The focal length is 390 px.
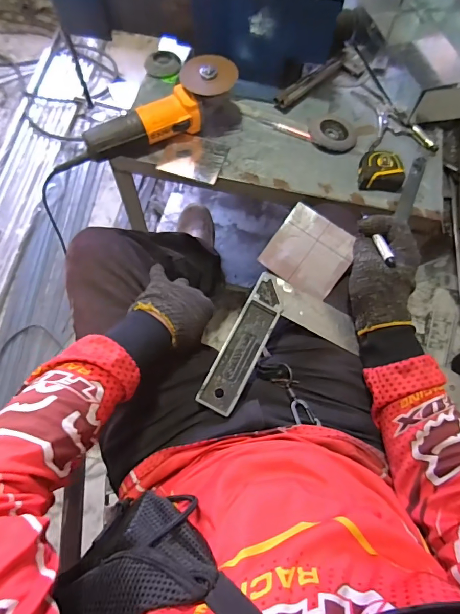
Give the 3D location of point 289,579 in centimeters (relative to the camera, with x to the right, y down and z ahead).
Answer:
(4.0, 18.5, 26.2)

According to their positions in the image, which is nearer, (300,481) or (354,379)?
(300,481)

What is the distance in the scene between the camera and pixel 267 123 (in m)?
0.74

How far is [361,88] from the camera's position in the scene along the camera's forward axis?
0.80 metres

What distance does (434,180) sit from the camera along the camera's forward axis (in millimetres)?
705

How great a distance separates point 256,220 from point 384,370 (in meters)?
0.78

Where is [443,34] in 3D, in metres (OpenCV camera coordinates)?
(0.485, -0.618, 0.873)

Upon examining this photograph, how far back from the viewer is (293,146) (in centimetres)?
72.5

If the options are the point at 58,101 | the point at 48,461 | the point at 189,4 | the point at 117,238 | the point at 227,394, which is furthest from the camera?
the point at 58,101

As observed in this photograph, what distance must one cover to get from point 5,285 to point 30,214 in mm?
257

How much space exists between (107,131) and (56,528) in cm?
93.8

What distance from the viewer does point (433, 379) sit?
423mm

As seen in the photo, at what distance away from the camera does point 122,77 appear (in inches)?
61.42

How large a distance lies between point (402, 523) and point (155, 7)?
0.87 metres

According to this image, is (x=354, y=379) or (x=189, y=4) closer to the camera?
(x=354, y=379)

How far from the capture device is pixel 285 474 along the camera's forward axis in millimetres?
362

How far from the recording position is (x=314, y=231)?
53.6cm

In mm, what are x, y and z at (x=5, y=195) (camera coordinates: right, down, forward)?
(-753, -375, 1295)

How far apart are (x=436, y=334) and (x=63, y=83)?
5.332 feet

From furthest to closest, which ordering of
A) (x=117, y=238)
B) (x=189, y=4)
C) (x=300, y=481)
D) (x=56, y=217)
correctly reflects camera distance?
1. (x=56, y=217)
2. (x=189, y=4)
3. (x=117, y=238)
4. (x=300, y=481)

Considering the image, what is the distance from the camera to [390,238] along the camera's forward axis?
0.47 metres

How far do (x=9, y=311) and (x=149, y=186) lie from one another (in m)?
0.61
